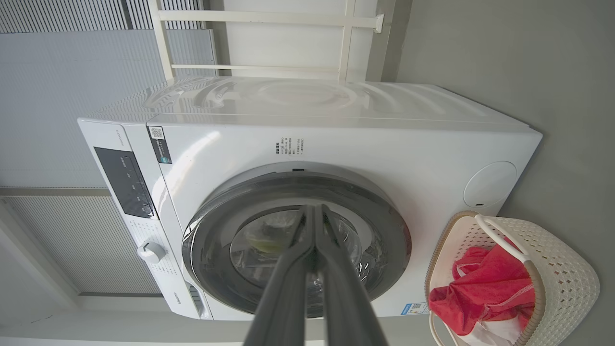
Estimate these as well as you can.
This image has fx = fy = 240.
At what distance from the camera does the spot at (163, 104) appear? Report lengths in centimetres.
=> 44.3
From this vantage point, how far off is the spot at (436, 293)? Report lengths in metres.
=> 0.439
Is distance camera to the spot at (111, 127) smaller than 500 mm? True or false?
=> true
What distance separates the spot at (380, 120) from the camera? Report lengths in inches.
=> 15.5
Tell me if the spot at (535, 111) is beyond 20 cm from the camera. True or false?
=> true
